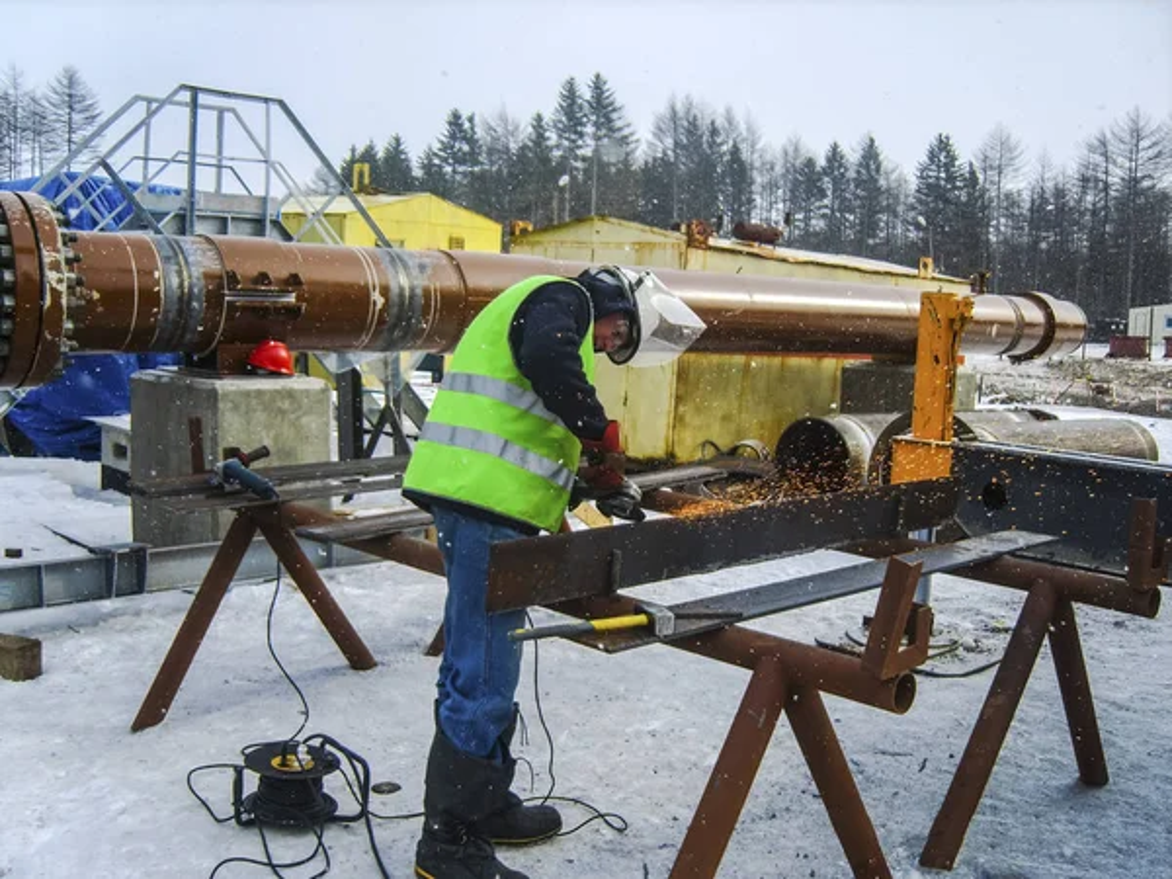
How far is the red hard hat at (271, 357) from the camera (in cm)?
614.5
